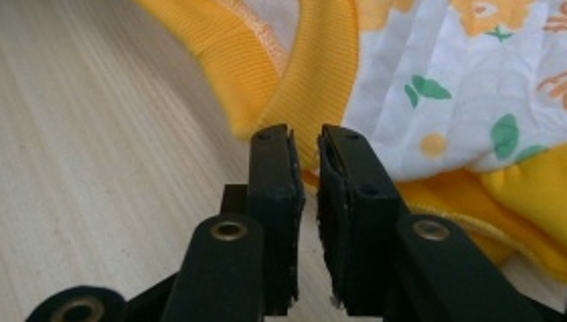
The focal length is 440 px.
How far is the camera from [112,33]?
0.179 m

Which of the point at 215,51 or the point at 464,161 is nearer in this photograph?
the point at 464,161

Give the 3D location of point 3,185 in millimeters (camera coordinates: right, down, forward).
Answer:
(-100, 9, 153)

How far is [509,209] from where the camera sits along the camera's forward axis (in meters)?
0.115

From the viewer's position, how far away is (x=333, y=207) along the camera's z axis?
0.267 ft

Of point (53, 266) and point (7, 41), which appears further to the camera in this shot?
point (7, 41)

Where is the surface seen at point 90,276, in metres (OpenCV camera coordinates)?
(-0.061, 0.036, 0.139)

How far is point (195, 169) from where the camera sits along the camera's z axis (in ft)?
0.497

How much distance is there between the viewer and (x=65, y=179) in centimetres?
15.3

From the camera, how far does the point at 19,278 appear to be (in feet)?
0.459

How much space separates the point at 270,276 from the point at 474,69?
0.099m

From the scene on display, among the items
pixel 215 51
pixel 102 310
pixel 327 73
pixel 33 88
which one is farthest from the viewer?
pixel 33 88

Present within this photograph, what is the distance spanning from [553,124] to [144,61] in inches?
5.61

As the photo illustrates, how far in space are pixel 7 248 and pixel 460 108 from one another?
0.486 ft

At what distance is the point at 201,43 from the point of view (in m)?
0.141

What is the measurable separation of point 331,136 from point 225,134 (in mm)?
72

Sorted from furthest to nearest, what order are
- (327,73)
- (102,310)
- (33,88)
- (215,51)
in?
(33,88) → (215,51) → (327,73) → (102,310)

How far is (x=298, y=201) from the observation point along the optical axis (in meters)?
0.075

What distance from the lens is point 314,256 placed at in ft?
0.453

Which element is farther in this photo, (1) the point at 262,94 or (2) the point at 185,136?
(2) the point at 185,136

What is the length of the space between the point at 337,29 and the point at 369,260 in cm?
6.3

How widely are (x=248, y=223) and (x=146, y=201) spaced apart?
0.087 meters

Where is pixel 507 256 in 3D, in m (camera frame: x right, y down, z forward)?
(0.060, 0.025, 0.122)
